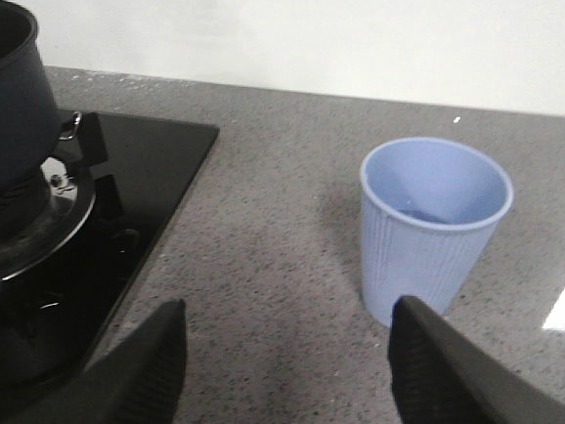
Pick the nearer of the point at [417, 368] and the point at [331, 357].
The point at [417, 368].
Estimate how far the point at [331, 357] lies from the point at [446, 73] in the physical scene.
Approx. 34.9 centimetres.
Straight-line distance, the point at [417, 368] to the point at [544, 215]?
Approx. 36.7 centimetres.
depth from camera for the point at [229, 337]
Approx. 31.6 centimetres.
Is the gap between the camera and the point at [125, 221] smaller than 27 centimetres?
No.
